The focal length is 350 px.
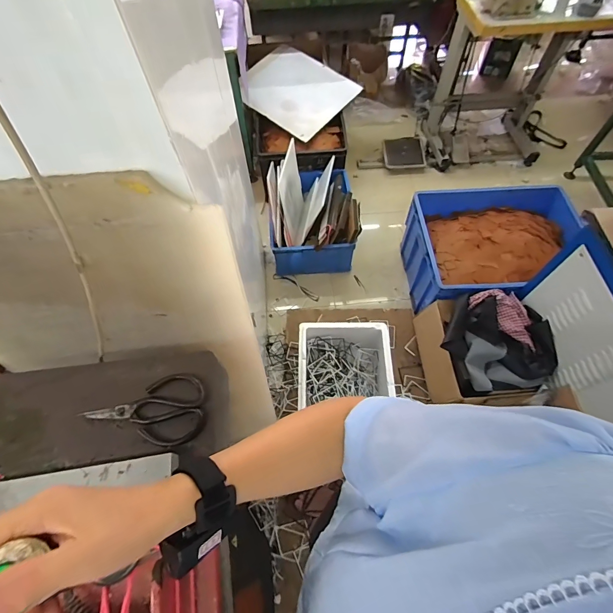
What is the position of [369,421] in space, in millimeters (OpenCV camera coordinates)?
(60, 110, 333)

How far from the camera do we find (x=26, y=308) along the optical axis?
26.39 inches

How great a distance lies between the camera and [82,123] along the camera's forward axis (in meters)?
0.443

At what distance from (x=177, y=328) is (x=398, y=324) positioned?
1015mm

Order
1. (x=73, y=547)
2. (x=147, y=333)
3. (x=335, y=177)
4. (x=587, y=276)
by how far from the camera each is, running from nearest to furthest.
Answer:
1. (x=73, y=547)
2. (x=147, y=333)
3. (x=587, y=276)
4. (x=335, y=177)

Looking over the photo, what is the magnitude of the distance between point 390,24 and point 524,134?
3.621 ft

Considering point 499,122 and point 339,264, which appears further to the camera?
point 499,122

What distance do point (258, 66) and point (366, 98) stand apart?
0.817 meters

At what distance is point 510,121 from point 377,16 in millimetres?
1073

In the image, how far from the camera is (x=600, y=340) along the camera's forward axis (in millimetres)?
1047

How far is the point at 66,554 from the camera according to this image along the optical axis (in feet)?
0.671

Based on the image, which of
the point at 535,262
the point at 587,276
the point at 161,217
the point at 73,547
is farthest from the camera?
the point at 535,262

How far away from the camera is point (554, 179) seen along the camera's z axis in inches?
91.71

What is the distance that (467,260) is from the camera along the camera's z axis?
1518mm

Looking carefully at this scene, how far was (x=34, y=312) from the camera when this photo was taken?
68.4 cm

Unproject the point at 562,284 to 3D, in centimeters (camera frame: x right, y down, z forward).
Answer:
(86.3, -7.4, 116.6)

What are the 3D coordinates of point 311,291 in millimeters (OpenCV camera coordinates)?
(27, -76, 1769)

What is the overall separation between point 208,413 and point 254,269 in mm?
1257

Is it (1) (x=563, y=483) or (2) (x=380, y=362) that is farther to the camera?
(2) (x=380, y=362)

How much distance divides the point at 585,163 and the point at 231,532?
2602 millimetres

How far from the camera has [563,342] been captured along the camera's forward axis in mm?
1188

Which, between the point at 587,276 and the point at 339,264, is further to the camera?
the point at 339,264

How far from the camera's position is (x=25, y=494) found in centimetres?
44.1
